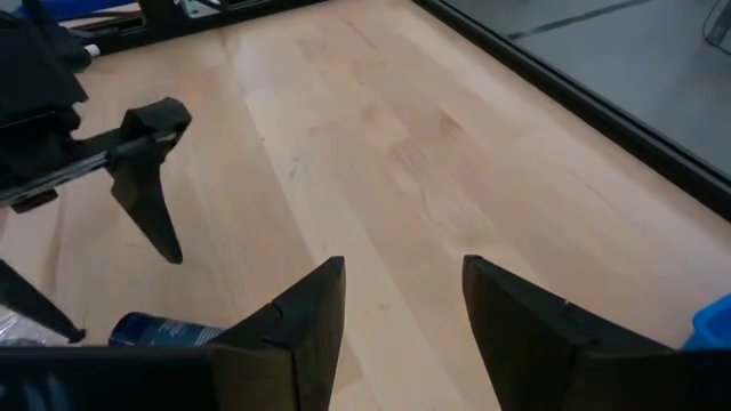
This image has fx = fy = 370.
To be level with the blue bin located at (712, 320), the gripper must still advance 5.4cm.
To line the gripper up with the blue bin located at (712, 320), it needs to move 15.8cm right.
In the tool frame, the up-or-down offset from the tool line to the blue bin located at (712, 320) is 5.9cm down.
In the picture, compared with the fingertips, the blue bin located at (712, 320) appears lower.
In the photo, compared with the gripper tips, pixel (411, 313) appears lower.
